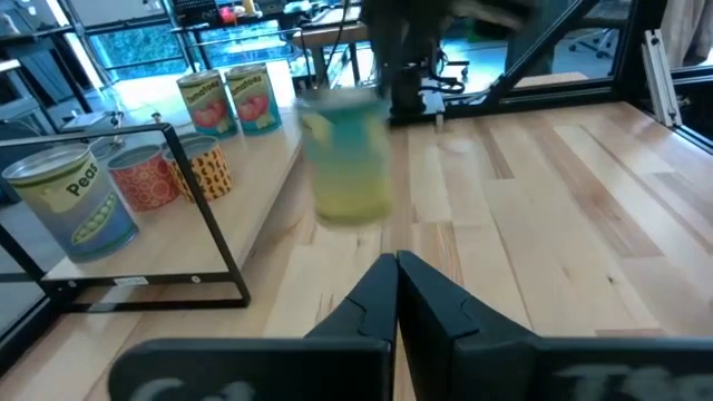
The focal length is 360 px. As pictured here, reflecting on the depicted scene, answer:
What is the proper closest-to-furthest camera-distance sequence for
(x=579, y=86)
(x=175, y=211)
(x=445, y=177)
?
(x=175, y=211)
(x=445, y=177)
(x=579, y=86)

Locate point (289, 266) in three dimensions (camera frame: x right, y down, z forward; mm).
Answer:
(-75, 66, 380)

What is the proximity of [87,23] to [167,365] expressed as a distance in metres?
5.070

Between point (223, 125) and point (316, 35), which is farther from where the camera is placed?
point (316, 35)

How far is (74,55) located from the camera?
3605 millimetres

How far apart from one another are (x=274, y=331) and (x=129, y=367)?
0.299m

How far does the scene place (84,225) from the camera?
0.341m

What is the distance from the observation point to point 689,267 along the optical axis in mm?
308

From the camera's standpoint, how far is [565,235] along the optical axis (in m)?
0.362

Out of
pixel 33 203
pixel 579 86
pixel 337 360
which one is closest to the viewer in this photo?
pixel 337 360

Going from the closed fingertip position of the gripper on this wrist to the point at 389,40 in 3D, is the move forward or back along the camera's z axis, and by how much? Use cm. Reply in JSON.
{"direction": "forward", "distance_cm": 15.0}

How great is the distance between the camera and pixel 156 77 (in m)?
4.184

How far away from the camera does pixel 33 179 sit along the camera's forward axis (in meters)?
0.311

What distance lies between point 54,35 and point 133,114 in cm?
102.4

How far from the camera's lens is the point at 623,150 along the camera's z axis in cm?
47.9

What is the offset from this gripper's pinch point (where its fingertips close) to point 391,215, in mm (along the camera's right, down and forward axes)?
(27, -5, 322)

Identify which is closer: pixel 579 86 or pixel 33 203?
pixel 33 203

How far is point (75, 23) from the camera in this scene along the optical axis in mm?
3599

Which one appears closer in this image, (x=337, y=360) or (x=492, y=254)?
(x=337, y=360)

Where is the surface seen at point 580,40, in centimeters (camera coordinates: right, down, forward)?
(210.2, -155.6, 340.3)

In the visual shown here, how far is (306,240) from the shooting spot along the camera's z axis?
1.360 ft

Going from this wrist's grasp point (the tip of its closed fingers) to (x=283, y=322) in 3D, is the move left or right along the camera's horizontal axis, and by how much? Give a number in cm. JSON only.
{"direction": "left", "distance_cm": 7.8}

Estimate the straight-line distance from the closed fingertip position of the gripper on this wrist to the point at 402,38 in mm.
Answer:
206

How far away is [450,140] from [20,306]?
1.866ft

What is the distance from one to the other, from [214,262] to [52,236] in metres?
0.169

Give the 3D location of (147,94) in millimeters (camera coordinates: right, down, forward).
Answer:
(-2326, -1202, 3915)

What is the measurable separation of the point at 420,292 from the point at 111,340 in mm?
366
